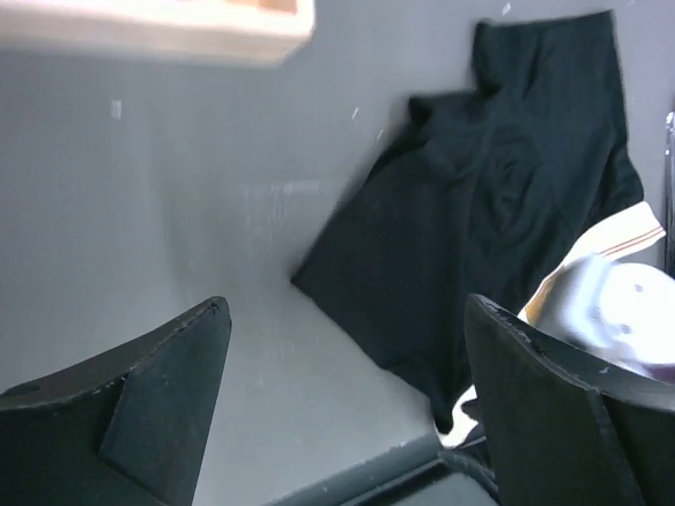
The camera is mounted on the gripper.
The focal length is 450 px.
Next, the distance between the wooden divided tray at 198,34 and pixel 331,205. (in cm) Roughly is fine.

~11 cm

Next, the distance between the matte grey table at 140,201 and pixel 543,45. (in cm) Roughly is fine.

~31 cm

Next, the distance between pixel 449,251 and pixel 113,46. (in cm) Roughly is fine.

~22 cm

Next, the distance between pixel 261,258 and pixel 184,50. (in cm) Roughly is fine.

~11 cm

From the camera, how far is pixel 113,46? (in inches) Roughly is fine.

~8 in

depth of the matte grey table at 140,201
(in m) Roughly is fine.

~0.22 m

